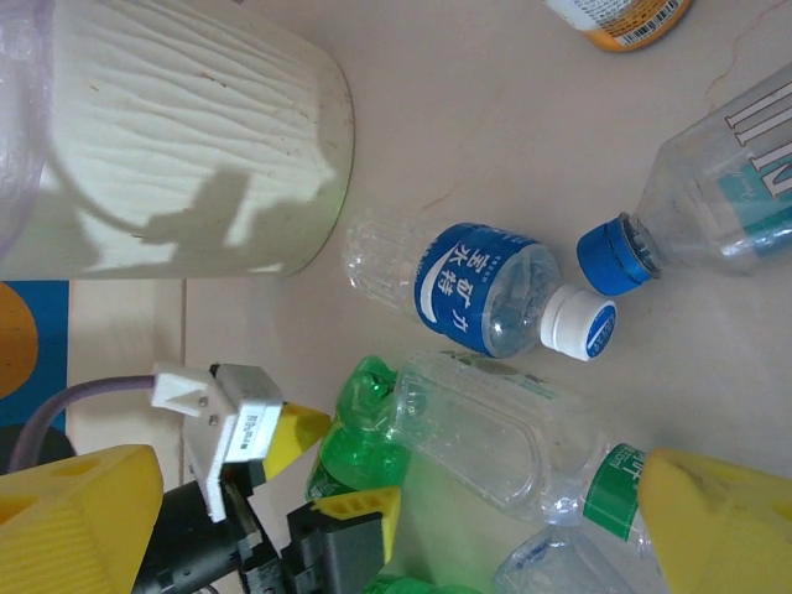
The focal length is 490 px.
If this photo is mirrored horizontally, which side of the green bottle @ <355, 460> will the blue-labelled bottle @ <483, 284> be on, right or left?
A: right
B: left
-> B: left
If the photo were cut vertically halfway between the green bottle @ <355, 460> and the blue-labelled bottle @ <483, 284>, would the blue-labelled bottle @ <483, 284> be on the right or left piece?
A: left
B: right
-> B: right
